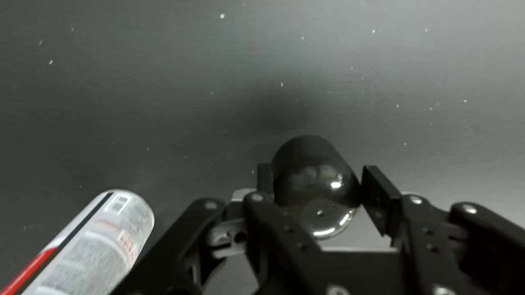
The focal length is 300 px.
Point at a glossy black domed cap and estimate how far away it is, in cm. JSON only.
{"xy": [316, 183], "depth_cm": 16.3}
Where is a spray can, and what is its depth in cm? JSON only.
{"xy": [83, 263], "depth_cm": 17.0}
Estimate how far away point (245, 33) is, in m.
0.203
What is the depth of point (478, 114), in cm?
22.9
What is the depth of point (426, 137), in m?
0.235
